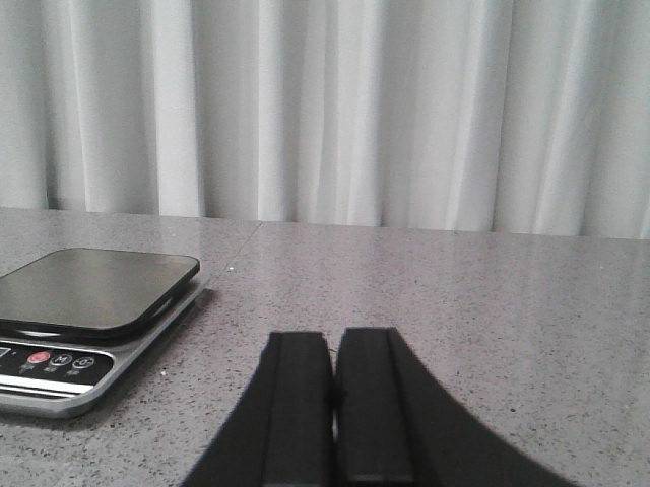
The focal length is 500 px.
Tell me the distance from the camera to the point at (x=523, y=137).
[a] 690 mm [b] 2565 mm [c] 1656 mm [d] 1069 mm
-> [a]
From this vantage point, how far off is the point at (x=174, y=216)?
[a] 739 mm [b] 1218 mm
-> [a]
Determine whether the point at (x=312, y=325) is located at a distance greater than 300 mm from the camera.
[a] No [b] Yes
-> [b]
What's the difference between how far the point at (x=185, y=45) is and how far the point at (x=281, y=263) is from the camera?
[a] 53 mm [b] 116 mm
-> [b]
